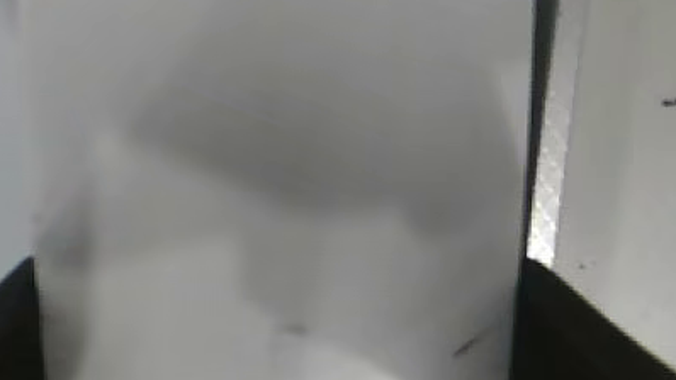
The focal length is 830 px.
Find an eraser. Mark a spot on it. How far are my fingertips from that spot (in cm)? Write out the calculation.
Where the fingertips would meet: at (279, 308), depth ~ 12.1 cm
Eraser: at (276, 97), depth ~ 10.0 cm
Ahead = object depth - fingertip depth = 10.0 - 12.1 = -2.1 cm
Right of the fingertips ~ 0.0 cm
Down from the fingertips ~ -3.0 cm
Straight-line distance = sqrt(ahead**2 + right**2 + down**2) = sqrt((-2.1)**2 + 0.0**2 + (-3.0)**2) = 3.7 cm
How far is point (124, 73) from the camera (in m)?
0.10
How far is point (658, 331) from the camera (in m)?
0.16
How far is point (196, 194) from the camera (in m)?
0.10
